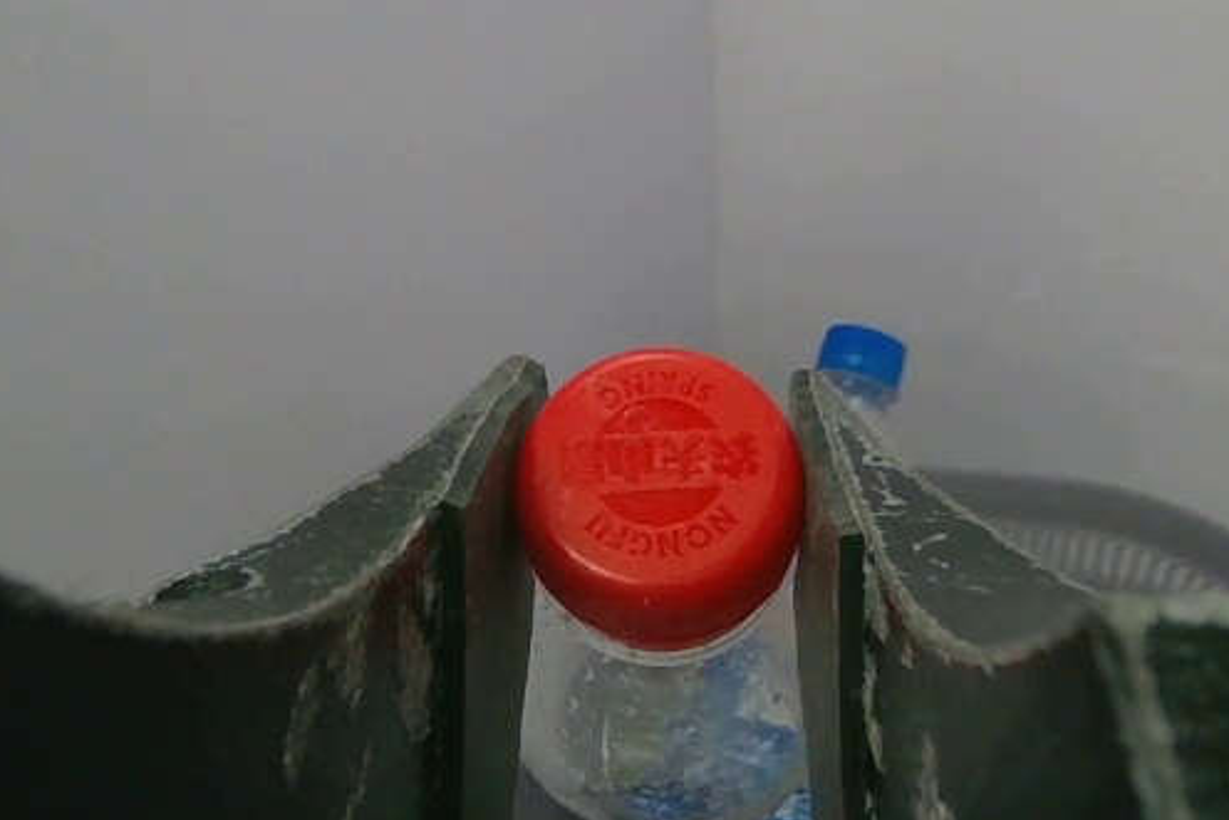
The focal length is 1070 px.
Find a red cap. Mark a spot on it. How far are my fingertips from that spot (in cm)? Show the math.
Where the fingertips would meet: at (676, 385), depth ≈ 14.9 cm
Red cap: at (660, 469), depth ≈ 10.9 cm
Forward = object depth - fingertip depth = 10.9 - 14.9 = -4.0 cm
Right of the fingertips ≈ 0.0 cm
Down from the fingertips ≈ 0.4 cm
Straight-line distance = √(forward² + right² + down²) = √((-4.0)² + 0.0² + 0.4²) = 4.0 cm
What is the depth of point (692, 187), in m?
0.485
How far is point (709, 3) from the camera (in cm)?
46.4
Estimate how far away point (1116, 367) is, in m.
0.445
